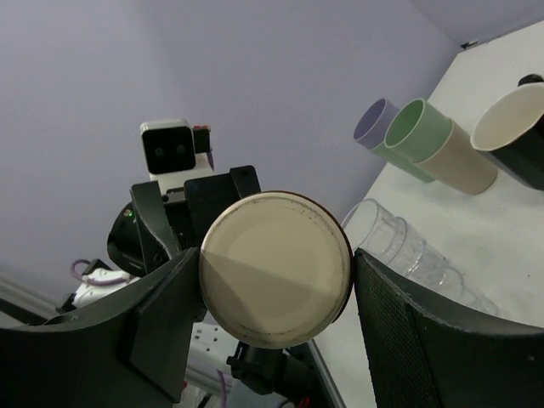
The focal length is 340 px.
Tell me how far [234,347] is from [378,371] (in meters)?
0.461

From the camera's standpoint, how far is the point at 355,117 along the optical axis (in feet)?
2.608

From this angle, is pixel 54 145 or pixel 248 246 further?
pixel 54 145

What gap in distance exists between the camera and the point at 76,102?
2.271 ft

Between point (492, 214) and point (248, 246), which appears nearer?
point (248, 246)

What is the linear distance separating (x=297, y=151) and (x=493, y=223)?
45.5cm

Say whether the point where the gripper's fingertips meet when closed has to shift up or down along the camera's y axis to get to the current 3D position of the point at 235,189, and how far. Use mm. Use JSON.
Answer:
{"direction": "up", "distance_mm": 34}

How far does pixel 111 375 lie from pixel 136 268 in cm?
27.7

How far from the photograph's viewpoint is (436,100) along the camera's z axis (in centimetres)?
74.0

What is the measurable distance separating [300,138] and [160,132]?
54.3 cm

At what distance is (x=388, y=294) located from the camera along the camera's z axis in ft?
0.315

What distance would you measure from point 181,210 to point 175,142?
0.059m

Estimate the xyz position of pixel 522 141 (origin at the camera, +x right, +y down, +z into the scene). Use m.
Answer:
(0.234, -0.065, 0.318)

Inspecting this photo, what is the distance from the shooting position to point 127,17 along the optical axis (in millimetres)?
678

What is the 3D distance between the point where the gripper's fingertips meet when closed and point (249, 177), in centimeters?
13.6

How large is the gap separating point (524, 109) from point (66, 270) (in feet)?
2.883

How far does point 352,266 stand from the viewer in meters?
0.131

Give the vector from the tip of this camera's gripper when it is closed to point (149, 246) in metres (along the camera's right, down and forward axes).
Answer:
(-0.093, 0.009, 0.093)

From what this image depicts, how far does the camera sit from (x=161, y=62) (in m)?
0.705

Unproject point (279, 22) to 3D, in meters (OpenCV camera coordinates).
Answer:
(0.001, -0.410, 0.728)

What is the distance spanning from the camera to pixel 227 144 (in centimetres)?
75.9

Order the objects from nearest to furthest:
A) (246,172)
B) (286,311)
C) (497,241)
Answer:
(286,311) < (246,172) < (497,241)

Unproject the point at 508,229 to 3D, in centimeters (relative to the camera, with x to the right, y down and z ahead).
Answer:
(28.2, 2.5, 40.5)

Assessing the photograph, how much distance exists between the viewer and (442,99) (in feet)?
2.369

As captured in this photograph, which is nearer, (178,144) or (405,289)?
(405,289)

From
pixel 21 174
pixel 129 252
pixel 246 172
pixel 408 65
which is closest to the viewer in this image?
pixel 246 172

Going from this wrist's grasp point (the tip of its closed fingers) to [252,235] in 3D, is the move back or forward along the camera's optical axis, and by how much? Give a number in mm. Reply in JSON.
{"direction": "back", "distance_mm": 20}
